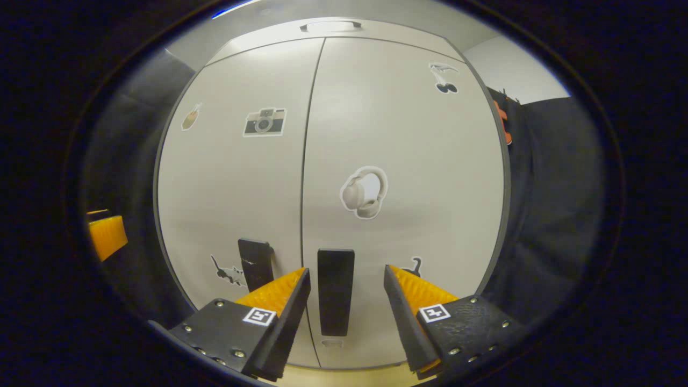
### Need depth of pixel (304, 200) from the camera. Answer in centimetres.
The camera is 15.6 cm from pixel (304, 200).

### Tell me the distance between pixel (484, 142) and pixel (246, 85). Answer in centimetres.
roughly 31.5 cm

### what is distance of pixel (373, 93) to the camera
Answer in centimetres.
15.3 cm from the camera.

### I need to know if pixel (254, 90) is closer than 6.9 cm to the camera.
No

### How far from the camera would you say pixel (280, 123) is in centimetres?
Somewhere near 15.2 cm.

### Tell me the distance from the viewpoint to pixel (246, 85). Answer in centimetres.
Pixel (246, 85) sits about 14.8 cm away.

